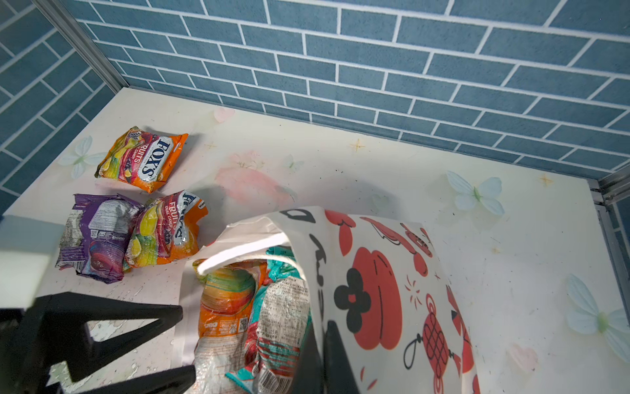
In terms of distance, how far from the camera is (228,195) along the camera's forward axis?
44.6 cm

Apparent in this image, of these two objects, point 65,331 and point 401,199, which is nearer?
point 65,331

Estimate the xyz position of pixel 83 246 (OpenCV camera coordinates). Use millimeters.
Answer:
(-390, 61, 364)

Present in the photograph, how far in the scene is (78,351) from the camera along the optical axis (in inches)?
5.91

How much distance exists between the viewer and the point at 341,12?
0.346 metres

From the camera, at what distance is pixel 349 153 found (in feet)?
1.585

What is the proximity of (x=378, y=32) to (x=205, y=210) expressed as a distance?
40.3 cm

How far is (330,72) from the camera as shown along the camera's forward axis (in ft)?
1.417

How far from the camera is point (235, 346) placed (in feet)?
0.660

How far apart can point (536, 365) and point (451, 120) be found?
0.396 metres

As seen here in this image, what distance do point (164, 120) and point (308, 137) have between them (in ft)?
1.182

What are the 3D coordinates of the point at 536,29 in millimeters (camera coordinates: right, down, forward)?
(289, -224, 298)

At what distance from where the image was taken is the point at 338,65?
1.370 feet

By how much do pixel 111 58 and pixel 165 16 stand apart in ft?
0.907

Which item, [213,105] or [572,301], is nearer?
[572,301]

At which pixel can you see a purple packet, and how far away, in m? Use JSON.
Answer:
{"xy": [95, 235], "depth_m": 0.356}

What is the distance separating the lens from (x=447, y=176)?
45.1 centimetres

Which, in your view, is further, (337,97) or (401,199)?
(337,97)
